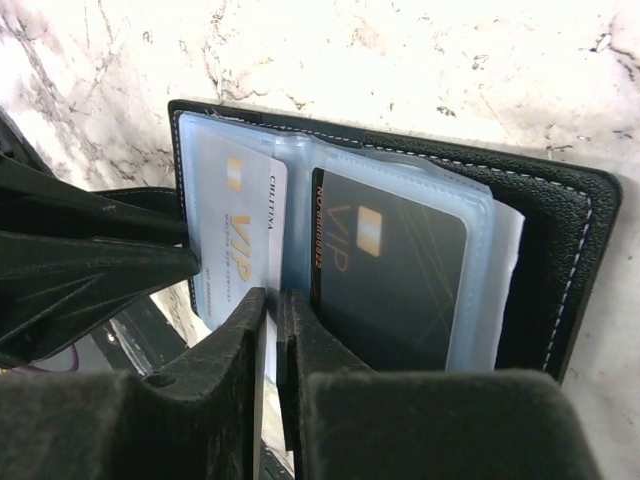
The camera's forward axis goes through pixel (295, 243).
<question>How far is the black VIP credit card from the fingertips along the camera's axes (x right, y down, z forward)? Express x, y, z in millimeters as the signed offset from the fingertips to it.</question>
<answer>[30, -18, -40]</answer>
